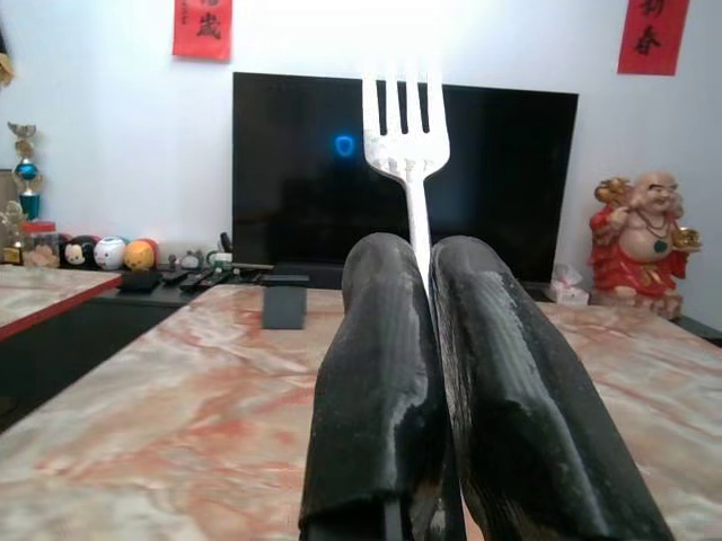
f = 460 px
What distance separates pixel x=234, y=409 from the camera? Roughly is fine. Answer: 0.44 m
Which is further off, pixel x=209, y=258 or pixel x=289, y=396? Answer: pixel x=209, y=258
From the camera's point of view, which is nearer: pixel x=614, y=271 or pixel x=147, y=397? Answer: pixel x=147, y=397
